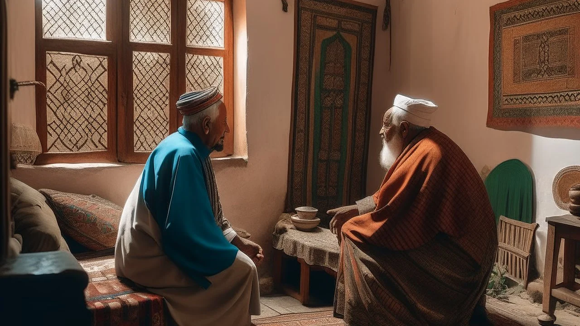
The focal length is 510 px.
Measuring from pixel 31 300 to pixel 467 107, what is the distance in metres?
3.93

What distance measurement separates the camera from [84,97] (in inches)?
151

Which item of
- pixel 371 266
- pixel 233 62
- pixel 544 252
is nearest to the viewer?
pixel 371 266

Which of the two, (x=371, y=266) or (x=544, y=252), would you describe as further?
(x=544, y=252)

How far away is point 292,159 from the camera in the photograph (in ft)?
15.4

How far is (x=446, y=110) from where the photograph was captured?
180 inches

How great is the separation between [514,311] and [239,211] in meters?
2.27

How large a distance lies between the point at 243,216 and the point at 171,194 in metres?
2.16

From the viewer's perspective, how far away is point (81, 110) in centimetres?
383

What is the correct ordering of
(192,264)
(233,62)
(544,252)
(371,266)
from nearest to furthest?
(192,264), (371,266), (544,252), (233,62)

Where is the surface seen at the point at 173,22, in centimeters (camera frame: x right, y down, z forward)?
(-94, -113, 414)

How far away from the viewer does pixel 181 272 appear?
7.77ft

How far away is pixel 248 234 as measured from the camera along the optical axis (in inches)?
158

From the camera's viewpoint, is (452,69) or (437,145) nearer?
(437,145)

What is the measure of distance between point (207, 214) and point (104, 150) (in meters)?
1.93

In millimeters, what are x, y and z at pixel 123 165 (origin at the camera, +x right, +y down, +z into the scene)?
(-1266, 16, 3908)

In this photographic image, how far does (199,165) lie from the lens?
2479mm

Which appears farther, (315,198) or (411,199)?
(315,198)

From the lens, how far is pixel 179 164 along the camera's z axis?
2367 mm

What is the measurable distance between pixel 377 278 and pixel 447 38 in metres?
2.58

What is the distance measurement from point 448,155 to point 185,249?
157cm

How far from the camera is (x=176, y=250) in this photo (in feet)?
7.67

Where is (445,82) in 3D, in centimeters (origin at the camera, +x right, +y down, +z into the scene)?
(139, -72, 457)
